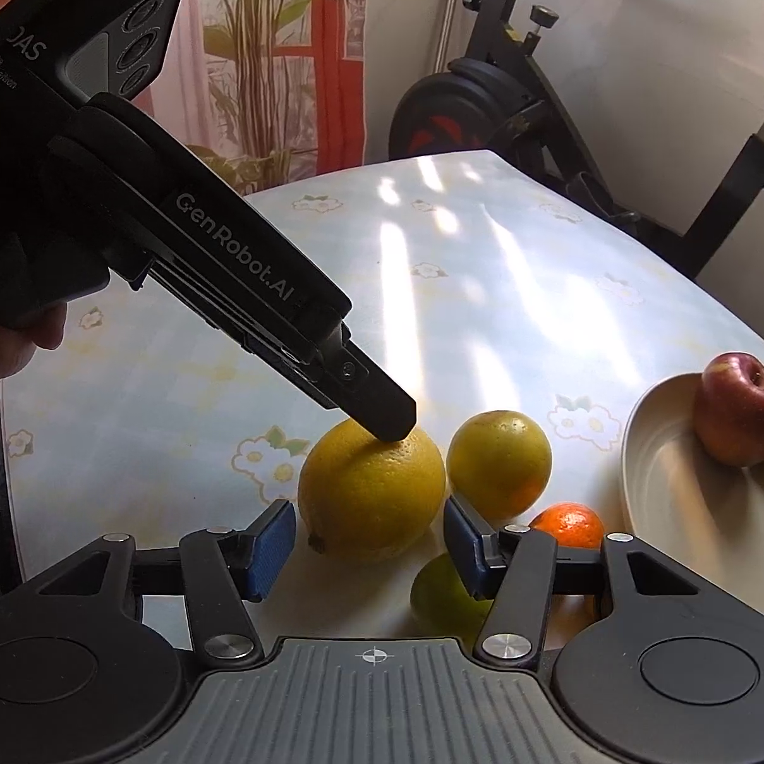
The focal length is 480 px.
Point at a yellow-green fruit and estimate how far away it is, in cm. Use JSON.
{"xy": [371, 496], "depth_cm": 13.2}
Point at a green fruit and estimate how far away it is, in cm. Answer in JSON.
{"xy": [445, 610], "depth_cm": 13.3}
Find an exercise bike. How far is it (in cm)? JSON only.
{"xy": [493, 99], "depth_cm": 78.9}
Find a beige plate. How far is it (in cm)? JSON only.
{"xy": [725, 522], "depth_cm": 19.5}
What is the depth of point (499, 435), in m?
0.16
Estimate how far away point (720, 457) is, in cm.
20.3
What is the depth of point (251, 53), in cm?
58.0
